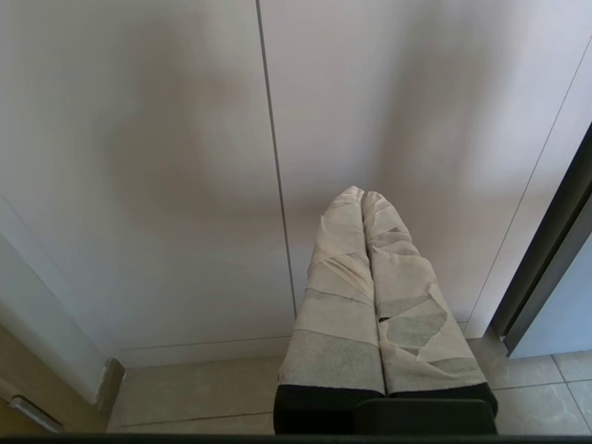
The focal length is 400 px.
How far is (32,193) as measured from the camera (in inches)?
26.49

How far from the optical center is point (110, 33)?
0.511 metres

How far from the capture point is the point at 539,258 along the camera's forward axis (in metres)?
0.875

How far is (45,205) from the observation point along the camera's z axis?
689 mm

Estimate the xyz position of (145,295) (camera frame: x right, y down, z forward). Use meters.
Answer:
(-0.319, 0.156, 0.884)

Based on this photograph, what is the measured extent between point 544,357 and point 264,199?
921 millimetres

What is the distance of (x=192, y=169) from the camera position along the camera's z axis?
66.2 cm

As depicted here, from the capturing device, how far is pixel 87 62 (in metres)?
0.534

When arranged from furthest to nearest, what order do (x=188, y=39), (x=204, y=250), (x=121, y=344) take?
(x=121, y=344)
(x=204, y=250)
(x=188, y=39)

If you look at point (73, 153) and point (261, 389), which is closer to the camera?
point (73, 153)

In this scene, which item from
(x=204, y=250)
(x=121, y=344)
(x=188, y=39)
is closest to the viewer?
(x=188, y=39)

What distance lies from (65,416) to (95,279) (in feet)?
1.006

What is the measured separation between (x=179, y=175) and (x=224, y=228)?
0.138 metres

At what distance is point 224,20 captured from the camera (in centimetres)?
50.6

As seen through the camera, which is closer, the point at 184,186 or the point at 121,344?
the point at 184,186

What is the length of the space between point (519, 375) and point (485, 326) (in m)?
0.152

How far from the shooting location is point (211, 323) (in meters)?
0.983

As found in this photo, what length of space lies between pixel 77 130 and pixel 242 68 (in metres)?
0.256

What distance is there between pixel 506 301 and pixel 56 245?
3.421ft

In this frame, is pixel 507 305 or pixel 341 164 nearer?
pixel 341 164

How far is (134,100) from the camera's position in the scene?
1.880 ft

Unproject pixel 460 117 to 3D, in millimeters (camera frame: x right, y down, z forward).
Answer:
(256, -164, 618)

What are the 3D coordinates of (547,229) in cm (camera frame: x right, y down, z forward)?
(53.7, 1.5, 83.4)
